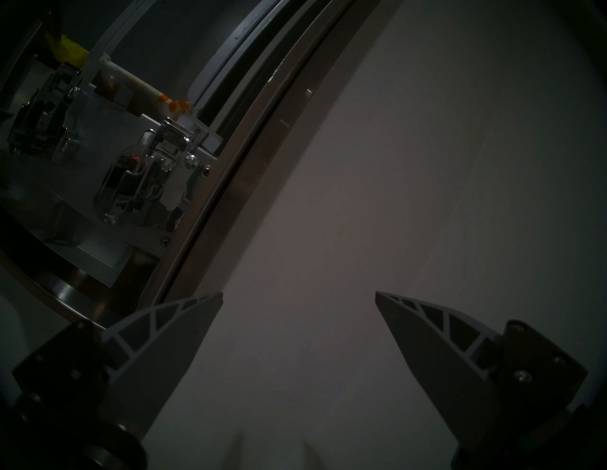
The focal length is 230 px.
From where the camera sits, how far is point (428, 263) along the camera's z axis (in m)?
0.309

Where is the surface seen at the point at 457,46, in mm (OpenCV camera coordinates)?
(243, -287, 282)

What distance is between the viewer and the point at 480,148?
31.1 cm

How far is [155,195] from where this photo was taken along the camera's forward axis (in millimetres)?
173

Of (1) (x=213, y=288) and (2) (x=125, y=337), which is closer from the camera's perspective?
(2) (x=125, y=337)

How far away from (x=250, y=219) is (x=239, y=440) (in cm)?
32.0

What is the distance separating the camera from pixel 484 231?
289 millimetres

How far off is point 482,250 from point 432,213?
3.38 inches

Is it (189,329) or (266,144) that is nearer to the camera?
(189,329)

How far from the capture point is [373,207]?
28.0 cm

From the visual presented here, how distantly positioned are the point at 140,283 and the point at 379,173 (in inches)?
10.90

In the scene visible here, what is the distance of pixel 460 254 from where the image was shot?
29.5 centimetres

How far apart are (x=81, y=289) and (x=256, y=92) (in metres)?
0.239

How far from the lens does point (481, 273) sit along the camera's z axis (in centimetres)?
28.0

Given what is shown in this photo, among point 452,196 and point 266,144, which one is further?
point 452,196

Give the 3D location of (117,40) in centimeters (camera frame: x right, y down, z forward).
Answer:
(-17.1, -18.1, 16.0)

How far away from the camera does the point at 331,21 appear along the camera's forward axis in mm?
185

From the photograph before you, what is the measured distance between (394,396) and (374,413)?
39 mm

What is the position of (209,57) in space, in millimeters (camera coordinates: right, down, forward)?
(-112, -218, 255)

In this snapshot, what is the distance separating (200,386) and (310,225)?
240 millimetres

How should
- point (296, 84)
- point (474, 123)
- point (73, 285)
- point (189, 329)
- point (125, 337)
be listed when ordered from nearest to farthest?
point (125, 337) → point (189, 329) → point (73, 285) → point (296, 84) → point (474, 123)

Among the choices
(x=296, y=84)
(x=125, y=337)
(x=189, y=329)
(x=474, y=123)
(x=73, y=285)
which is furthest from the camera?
(x=474, y=123)

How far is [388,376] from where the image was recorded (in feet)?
1.005
